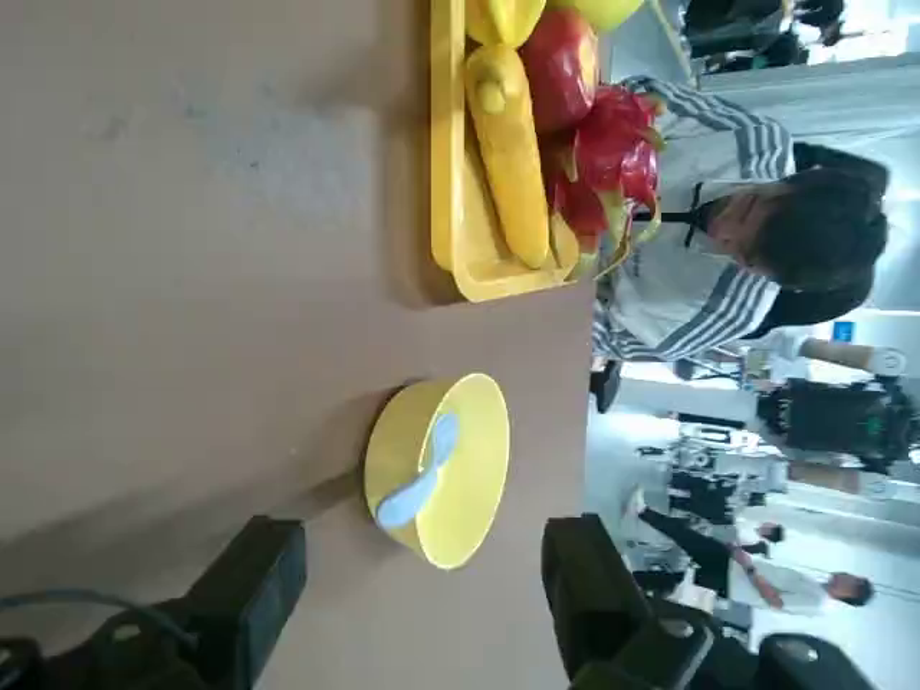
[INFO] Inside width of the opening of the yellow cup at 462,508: 11 centimeters
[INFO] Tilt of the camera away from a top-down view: 61 degrees
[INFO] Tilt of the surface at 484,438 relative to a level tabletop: 59 degrees
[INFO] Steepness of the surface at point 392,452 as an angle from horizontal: 75 degrees
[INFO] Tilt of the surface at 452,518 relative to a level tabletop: 62 degrees
